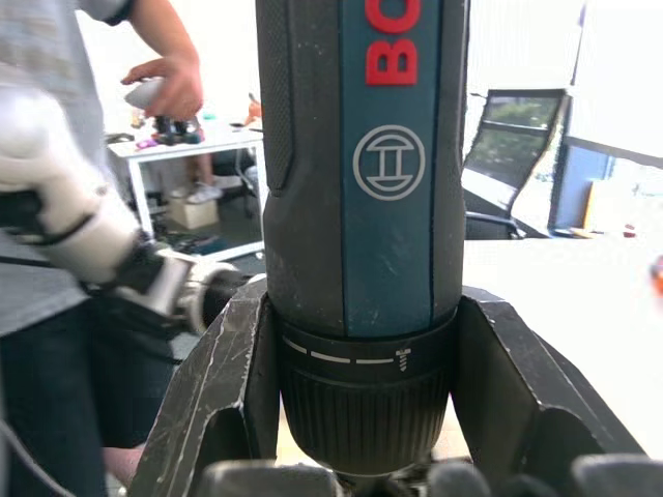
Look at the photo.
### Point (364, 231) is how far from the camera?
Point (364, 231) sits about 0.066 metres away.

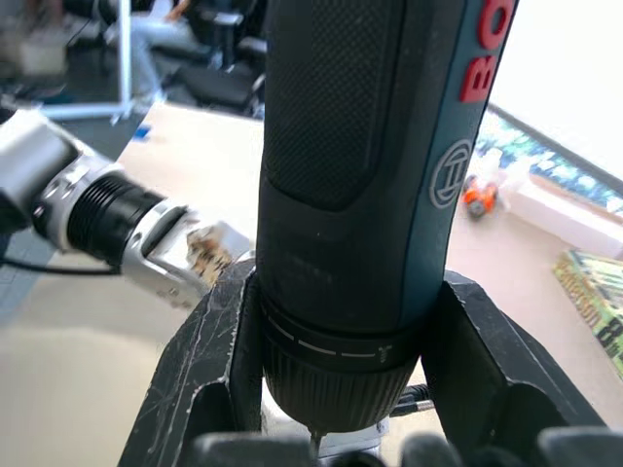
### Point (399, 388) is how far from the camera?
Point (399, 388) sits about 0.082 metres away.

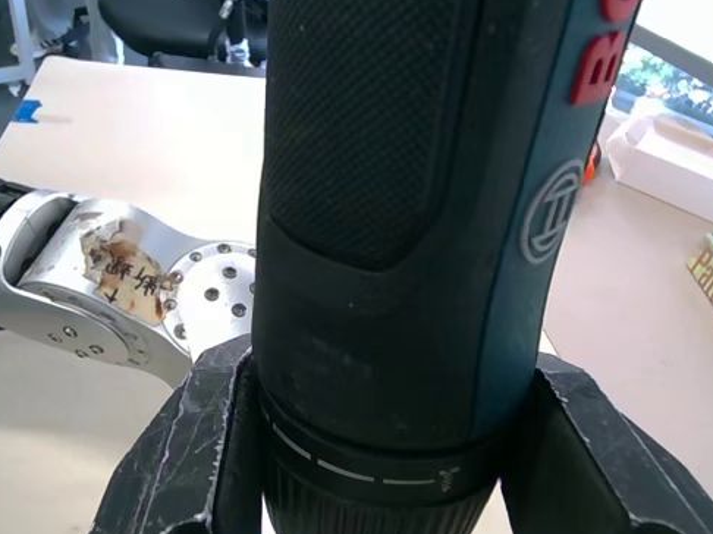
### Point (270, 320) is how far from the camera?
Point (270, 320) sits about 0.070 metres away.

